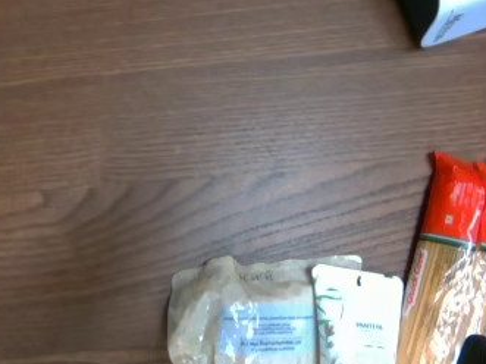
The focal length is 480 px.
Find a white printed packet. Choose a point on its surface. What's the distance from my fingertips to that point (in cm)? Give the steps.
Where the fingertips would meet: pixel (191, 362), depth ≈ 9.5 cm
White printed packet: pixel (358, 295), depth ≈ 33.7 cm
Forward = object depth − fingertip depth = 33.7 − 9.5 = 24.2 cm
Right of the fingertips ≈ 11.6 cm
Down from the fingertips ≈ 3.8 cm
Straight-line distance = √(forward² + right² + down²) = √(24.2² + 11.6² + 3.8²) = 27.1 cm
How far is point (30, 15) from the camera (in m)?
0.387
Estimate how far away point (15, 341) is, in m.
0.356
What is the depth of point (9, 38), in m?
0.384
